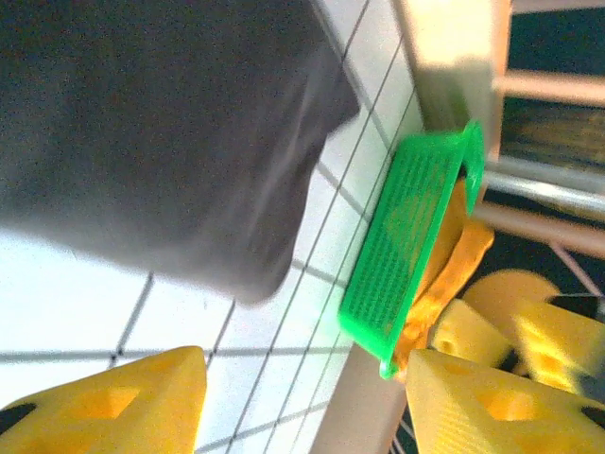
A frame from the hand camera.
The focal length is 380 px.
> Depth reading at the green basket at pixel column 411, row 236?
Around 19.4 inches
> depth of the dark slab at pixel column 161, row 132
Around 6.4 inches
> Which is nearer to us in this shot, the spot at column 352, row 33 or the spot at column 509, row 182?
The spot at column 352, row 33
> depth of the spot at column 587, row 163
Around 23.1 inches
> Find the depth of the spot at column 433, row 61.
Around 19.7 inches
> Please give distance of the dark slab at pixel column 161, row 132 from the green basket at pixel column 411, row 236.
Around 15.5 inches
> Is the spot at column 300, row 223 located more distant from the camera compared to the spot at column 290, row 51? Answer yes or no.
Yes
